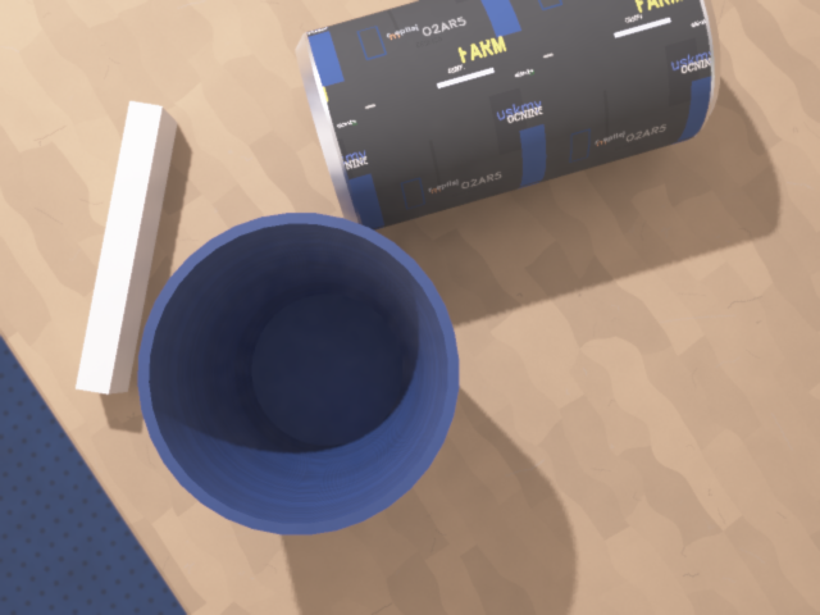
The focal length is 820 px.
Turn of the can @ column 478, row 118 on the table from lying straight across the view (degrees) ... 16°
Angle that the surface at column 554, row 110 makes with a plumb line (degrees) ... 54°
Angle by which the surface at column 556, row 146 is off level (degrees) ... 56°
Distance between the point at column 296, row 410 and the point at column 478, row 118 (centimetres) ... 12.1 cm
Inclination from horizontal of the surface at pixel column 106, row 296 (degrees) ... 0°
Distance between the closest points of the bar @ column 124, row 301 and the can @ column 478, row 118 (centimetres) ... 5.1 cm
